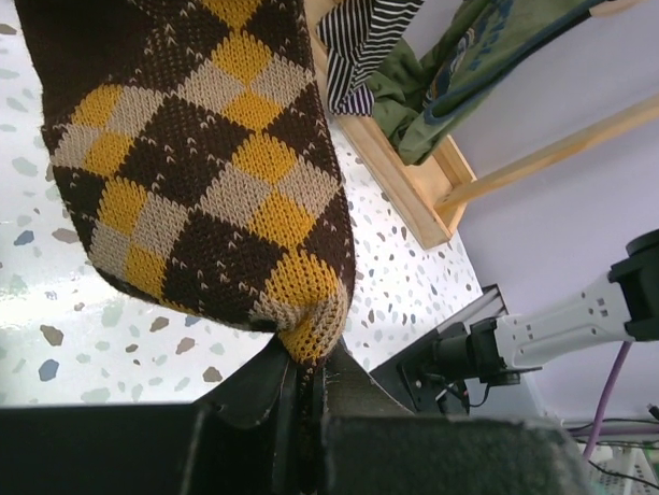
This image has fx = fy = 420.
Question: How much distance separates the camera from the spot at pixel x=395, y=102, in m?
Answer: Roughly 0.70 m.

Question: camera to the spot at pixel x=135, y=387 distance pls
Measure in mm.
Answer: Roughly 347 mm.

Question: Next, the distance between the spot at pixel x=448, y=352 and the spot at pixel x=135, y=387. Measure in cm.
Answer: Roughly 42 cm.

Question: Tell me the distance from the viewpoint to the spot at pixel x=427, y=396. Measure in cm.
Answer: Roughly 58 cm.

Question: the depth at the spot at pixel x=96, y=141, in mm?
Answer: Roughly 110 mm.

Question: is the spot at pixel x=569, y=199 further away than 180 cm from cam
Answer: No.

